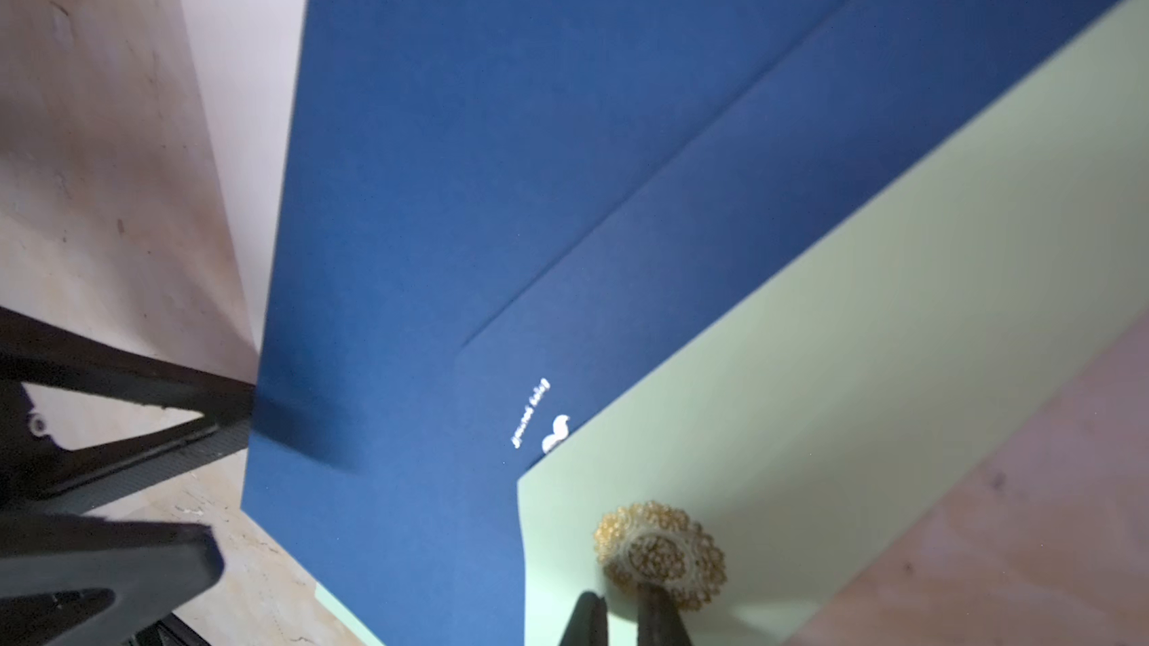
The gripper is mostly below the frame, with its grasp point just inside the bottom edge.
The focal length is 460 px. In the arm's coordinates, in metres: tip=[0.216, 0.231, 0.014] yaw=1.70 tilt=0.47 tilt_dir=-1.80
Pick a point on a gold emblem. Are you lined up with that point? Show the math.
Gold emblem: pixel (660, 556)
Spot straight below the gripper: (627, 612)
Error right in the image ≈ 0.006 m
Error up in the image ≈ 0.014 m
Image right, in the arm's axes = (cos(yaw), sin(yaw)) = (cos(1.70), sin(1.70)) = (-0.129, 0.992)
Image up, in the arm's axes = (-sin(yaw), cos(yaw)) = (-0.992, -0.129)
Move = error right × image right + error up × image up = 0.006 × (-0.129, 0.992) + 0.014 × (-0.992, -0.129) = (-0.015, 0.004) m
Target = tip + move = (0.216, 0.231) + (-0.015, 0.004) = (0.201, 0.235) m
Distance to move = √((-0.015)² + 0.004²) = 0.016 m
Lined up (within 0.02 m)? 0.016 < 0.02, so yes
